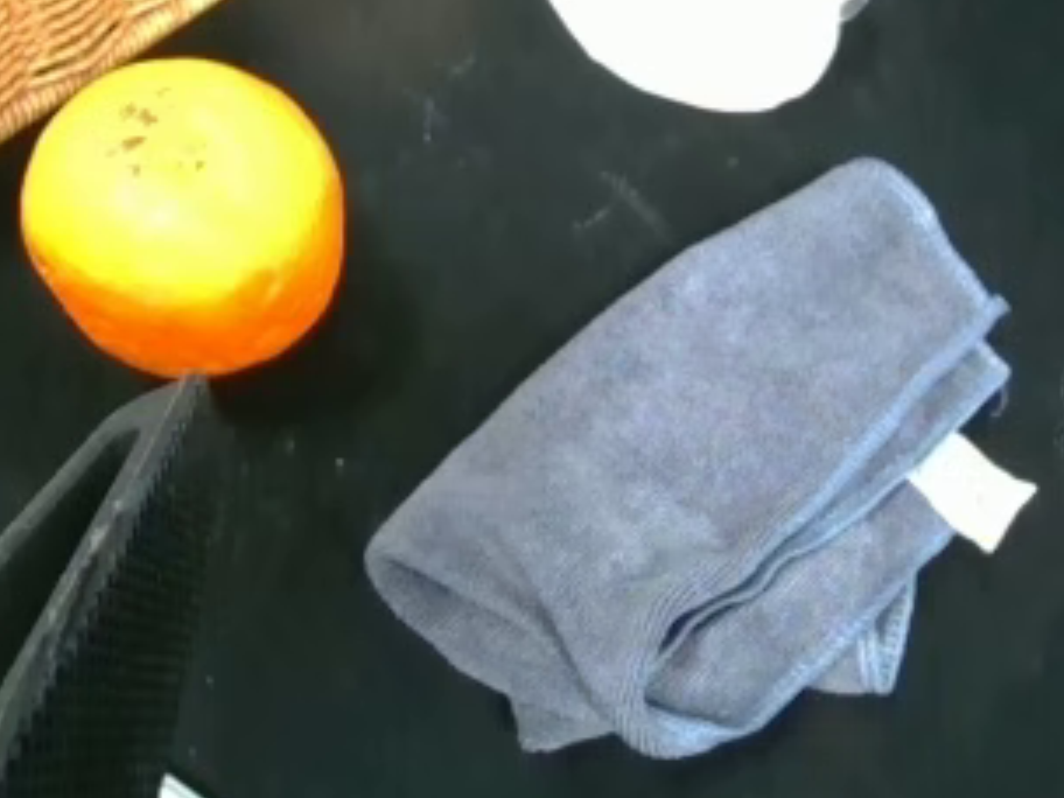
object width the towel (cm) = 12.0
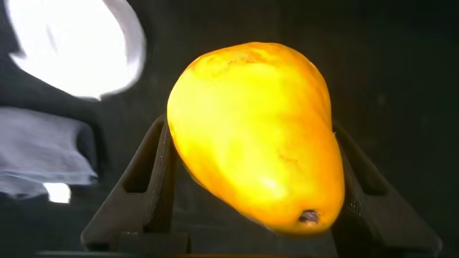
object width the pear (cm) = 5.6
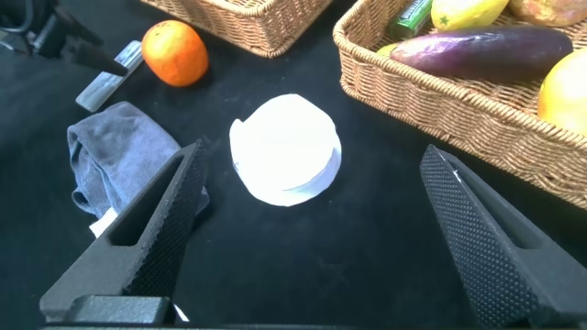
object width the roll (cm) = 10.0
